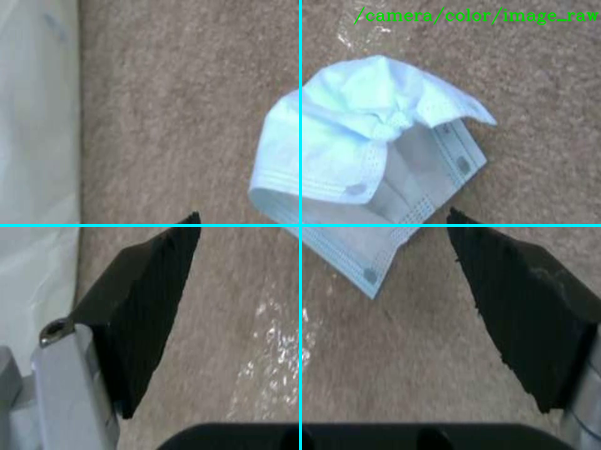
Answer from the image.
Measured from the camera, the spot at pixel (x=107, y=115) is 20.6 centimetres away.
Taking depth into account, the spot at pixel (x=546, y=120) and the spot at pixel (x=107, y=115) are 26.3 centimetres apart.
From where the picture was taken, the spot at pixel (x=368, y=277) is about 17.1 centimetres away.
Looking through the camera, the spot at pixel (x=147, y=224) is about 20.5 centimetres away.
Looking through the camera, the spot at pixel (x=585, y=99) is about 15.3 centimetres away.
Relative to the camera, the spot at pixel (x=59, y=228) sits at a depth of 20.2 centimetres.
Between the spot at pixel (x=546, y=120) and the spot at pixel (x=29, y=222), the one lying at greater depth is the spot at pixel (x=29, y=222).
